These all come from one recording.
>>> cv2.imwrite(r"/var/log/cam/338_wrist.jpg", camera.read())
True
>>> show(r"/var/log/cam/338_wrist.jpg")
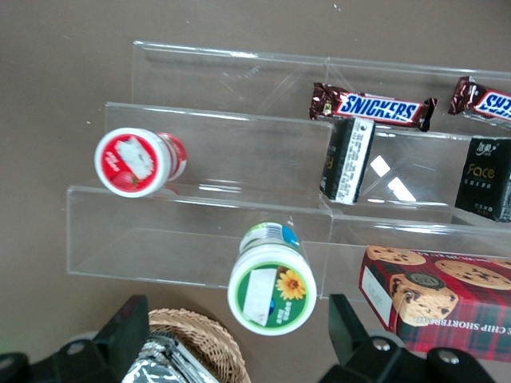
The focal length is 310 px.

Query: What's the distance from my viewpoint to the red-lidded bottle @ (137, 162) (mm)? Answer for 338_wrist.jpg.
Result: 238
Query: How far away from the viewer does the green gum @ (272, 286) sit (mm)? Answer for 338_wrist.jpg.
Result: 184
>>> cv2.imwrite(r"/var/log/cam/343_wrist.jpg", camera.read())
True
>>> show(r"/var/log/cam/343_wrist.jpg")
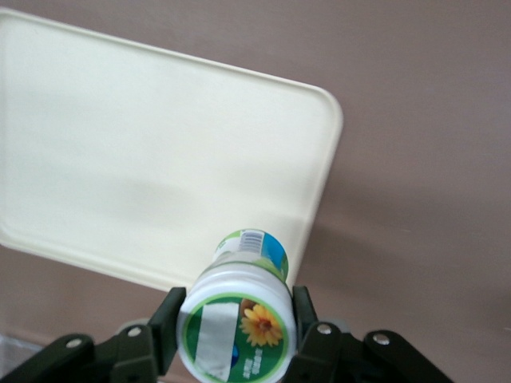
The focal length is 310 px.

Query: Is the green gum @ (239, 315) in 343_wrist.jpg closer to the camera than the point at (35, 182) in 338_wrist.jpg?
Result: Yes
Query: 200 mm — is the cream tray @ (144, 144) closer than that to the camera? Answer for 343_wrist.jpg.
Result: No
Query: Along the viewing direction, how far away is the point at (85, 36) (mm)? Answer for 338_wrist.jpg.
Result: 386
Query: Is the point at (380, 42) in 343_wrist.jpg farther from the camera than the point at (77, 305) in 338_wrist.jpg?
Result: No
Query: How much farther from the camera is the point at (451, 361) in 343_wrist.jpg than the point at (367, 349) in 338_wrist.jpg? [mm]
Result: 281
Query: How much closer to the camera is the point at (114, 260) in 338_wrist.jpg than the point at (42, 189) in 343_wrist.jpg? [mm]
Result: 89
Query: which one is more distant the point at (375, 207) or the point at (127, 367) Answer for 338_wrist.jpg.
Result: point at (375, 207)
